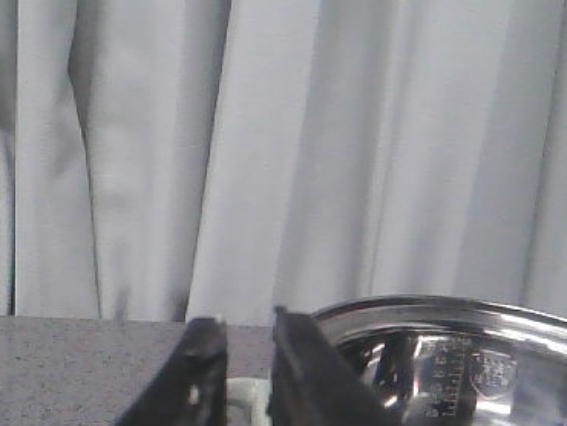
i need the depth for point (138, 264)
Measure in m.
0.73 m

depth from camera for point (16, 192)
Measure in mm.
683 mm

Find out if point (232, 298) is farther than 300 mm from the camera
yes

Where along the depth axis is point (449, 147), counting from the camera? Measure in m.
0.71 m

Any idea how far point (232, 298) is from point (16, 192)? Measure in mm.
227 mm

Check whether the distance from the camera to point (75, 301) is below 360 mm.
no

